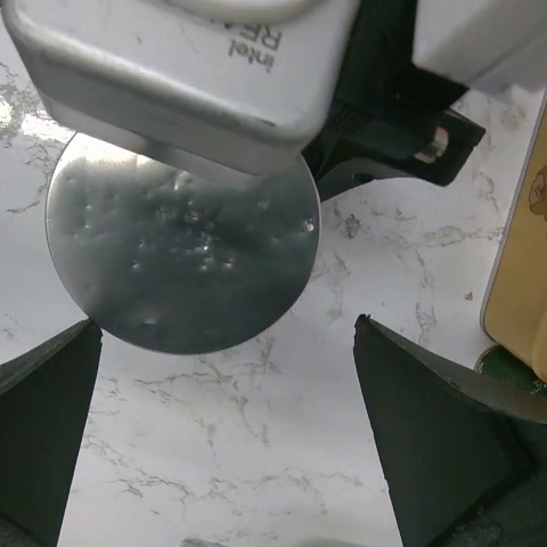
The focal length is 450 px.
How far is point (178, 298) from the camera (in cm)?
13.8
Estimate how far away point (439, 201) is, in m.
0.236
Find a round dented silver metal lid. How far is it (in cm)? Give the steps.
Pixel: (184, 262)
Edge pixels: (46, 234), (312, 264)
Apparent size = √((312 - 46)² + (264 - 234)²) = 268 px
True size ≈ 8.2 cm
Distance from the camera = focal length × true size / apparent size = 450 × 8.2 / 268 = 13.8 cm
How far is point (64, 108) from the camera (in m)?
0.066
